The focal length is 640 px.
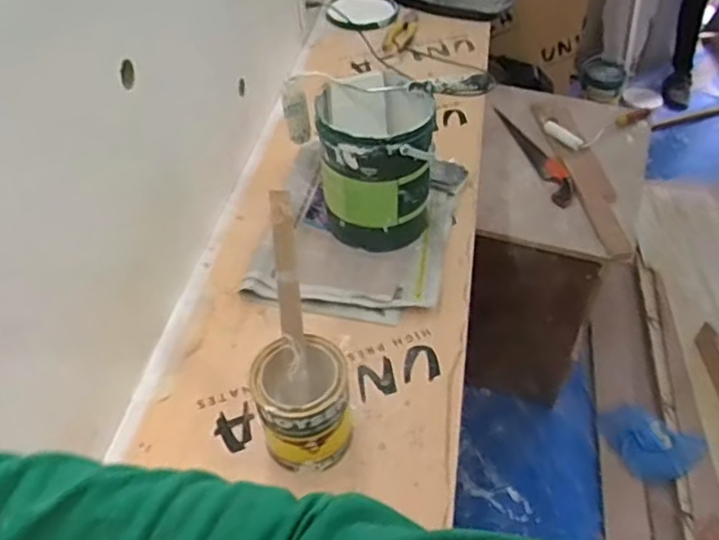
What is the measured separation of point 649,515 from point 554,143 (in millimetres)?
975

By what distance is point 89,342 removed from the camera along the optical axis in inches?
29.13

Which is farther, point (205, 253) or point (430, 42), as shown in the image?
point (430, 42)

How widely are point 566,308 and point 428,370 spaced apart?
0.800 m

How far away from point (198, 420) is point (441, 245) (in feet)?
1.478

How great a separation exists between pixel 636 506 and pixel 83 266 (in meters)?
1.468

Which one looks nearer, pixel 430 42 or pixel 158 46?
pixel 158 46

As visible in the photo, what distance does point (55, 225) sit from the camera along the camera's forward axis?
695mm

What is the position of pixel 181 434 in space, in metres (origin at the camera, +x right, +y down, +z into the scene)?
(-0.219, 0.204, 0.806)

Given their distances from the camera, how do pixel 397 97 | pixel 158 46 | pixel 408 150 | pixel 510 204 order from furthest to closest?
pixel 510 204, pixel 397 97, pixel 408 150, pixel 158 46

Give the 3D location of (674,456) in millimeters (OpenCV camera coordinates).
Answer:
(814, 483, 1610)

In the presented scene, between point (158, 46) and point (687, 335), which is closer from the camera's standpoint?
point (158, 46)

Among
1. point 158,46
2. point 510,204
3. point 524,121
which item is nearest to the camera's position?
point 158,46

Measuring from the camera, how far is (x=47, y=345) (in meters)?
0.684

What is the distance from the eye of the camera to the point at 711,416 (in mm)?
1663

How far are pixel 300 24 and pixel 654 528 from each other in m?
1.489

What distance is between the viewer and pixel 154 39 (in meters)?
0.781

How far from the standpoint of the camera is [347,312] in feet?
3.029

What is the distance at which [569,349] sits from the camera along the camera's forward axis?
1.635 metres

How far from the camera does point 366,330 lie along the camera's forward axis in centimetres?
90.9

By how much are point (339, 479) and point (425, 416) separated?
0.436 feet

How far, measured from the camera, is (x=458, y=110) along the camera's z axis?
1.290m

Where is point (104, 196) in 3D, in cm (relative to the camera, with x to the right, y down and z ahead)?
(-29.4, -8.5, 75.8)
